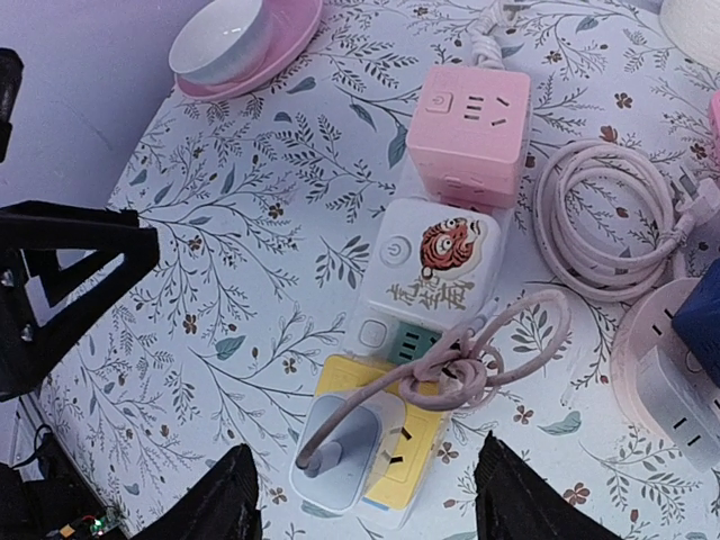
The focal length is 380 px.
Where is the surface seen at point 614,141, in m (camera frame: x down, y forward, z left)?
(-0.095, 0.235, -0.191)

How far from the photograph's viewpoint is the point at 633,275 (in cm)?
20.2

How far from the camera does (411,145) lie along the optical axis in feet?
0.62

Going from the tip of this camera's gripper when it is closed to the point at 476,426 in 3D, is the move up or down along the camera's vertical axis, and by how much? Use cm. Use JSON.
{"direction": "down", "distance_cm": 4.9}

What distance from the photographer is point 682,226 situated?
7.30 inches

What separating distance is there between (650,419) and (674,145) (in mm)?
204

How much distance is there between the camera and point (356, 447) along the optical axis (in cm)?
11.8

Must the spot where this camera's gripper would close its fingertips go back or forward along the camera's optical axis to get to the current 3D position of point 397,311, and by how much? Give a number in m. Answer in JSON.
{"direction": "forward", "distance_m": 0.075}

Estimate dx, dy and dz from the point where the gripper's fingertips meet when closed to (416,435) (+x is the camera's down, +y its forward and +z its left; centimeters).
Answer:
(1.9, 5.9, -2.2)

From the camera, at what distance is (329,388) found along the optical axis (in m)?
0.17

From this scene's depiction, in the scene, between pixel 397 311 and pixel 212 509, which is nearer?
pixel 212 509

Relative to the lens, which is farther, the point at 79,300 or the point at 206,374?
the point at 206,374

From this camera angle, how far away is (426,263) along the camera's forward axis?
169 millimetres

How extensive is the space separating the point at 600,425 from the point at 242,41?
0.42 meters

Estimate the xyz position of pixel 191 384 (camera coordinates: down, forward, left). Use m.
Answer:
(0.101, 0.302, 0.148)

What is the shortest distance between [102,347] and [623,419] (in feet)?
1.58

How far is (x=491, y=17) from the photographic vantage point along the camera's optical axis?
282 millimetres

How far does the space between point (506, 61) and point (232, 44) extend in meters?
0.24

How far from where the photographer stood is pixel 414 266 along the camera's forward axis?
0.17m

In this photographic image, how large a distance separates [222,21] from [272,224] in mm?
257

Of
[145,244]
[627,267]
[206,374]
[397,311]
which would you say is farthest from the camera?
[206,374]

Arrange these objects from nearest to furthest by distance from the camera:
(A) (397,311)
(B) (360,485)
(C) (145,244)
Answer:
(B) (360,485) → (C) (145,244) → (A) (397,311)

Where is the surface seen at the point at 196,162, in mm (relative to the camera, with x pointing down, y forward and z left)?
(-111, 368, 174)

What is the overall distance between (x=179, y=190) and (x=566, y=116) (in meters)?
0.37

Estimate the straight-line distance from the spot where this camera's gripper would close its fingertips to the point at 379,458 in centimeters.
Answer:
3.5

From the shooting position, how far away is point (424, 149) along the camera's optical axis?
187mm

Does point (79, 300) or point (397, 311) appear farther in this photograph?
point (397, 311)
